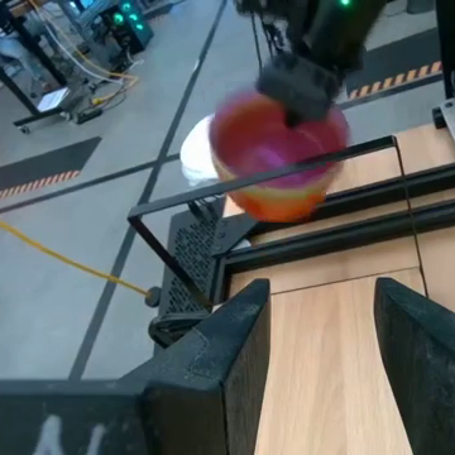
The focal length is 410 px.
1. How far are the fingers' ends from the shelf board at pixel 322,258? (Unit: inches)
13.2 inches
